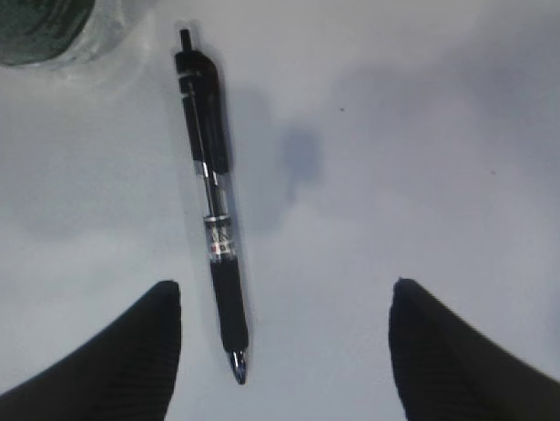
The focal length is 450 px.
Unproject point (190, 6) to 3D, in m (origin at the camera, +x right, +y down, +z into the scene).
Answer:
(-0.036, -0.082, 0.178)

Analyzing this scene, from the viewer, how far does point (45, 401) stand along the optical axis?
6.9cm

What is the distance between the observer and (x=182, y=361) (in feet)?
0.640

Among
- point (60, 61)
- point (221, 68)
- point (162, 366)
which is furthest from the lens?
point (221, 68)

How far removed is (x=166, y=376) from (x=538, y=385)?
77mm

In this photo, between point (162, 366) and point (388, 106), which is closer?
point (162, 366)

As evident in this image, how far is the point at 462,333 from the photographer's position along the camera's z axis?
9.1cm

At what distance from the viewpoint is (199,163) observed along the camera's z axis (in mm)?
180

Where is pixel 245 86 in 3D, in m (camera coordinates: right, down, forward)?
(-0.014, -0.051, 0.183)

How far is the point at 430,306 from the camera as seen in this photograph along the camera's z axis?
101mm

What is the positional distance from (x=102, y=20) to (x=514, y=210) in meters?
0.185

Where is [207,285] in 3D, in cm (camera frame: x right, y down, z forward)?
(-3.1, 3.2, 19.2)

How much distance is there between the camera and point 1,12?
11.5 cm

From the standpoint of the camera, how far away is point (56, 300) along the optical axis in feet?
0.621

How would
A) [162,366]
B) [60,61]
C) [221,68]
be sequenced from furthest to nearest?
[221,68] > [60,61] > [162,366]

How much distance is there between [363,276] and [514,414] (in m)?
0.129

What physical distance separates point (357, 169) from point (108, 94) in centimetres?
10.7

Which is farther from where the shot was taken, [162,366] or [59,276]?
[59,276]

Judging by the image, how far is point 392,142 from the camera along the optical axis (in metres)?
0.189

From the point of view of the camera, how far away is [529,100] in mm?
189

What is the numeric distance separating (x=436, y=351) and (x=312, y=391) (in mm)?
121

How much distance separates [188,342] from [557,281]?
16.2 cm
